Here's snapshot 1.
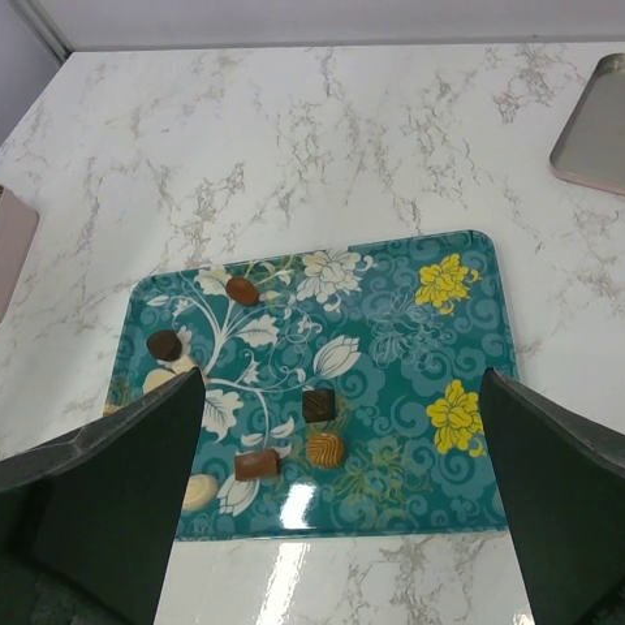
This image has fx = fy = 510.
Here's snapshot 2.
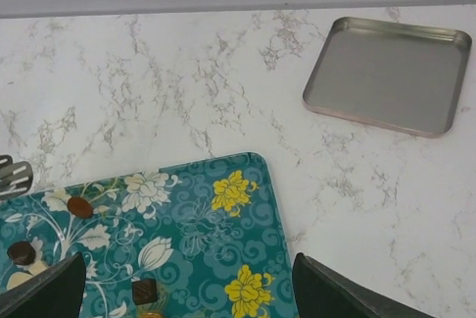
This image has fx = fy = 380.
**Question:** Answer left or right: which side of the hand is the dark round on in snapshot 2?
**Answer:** Left.

